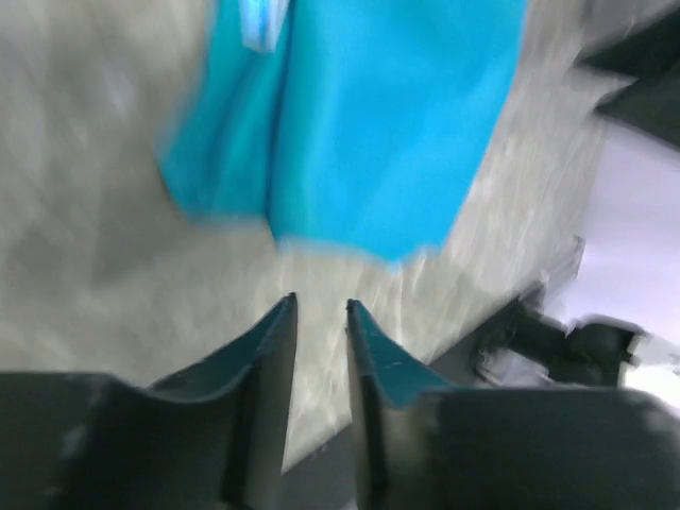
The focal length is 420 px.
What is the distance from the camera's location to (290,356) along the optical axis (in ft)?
0.452

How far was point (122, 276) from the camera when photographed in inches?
6.87

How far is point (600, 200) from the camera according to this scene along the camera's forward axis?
70.5 cm

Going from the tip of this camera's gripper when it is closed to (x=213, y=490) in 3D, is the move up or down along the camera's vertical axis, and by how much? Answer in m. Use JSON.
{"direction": "down", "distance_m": 0.019}

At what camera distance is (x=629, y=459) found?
3.0 centimetres

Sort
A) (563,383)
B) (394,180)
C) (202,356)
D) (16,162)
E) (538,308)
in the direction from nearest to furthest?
1. (16,162)
2. (202,356)
3. (394,180)
4. (563,383)
5. (538,308)

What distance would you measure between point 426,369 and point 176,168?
0.134 meters

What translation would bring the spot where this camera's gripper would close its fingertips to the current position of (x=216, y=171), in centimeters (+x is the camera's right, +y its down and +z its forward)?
(-4.6, -5.5, 2.8)

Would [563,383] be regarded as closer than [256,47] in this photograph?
No

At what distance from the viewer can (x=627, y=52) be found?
0.276 meters

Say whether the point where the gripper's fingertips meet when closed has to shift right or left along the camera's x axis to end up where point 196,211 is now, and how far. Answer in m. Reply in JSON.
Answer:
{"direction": "left", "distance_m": 0.055}

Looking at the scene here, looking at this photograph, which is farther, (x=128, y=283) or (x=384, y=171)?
(x=384, y=171)

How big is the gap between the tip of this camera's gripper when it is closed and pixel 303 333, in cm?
12.9

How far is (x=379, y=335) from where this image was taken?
0.107 metres

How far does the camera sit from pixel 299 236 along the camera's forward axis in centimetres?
19.8

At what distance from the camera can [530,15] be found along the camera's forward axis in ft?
1.139

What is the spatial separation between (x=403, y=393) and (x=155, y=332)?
0.516 ft

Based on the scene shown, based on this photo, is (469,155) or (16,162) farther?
(469,155)

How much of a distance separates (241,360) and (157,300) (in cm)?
11.9

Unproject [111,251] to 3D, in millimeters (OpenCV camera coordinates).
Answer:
(-92, -3, 168)

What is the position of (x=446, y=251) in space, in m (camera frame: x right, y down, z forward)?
(0.099, -0.006, 0.380)

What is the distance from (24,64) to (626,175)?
2.564 feet

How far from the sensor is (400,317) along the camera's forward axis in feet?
1.179

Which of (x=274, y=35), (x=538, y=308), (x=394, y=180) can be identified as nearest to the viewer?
(x=274, y=35)

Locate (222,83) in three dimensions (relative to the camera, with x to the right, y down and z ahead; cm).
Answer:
(-4.8, -7.3, 17.2)

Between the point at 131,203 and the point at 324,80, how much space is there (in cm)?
9.5

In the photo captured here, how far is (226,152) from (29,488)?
0.161 meters
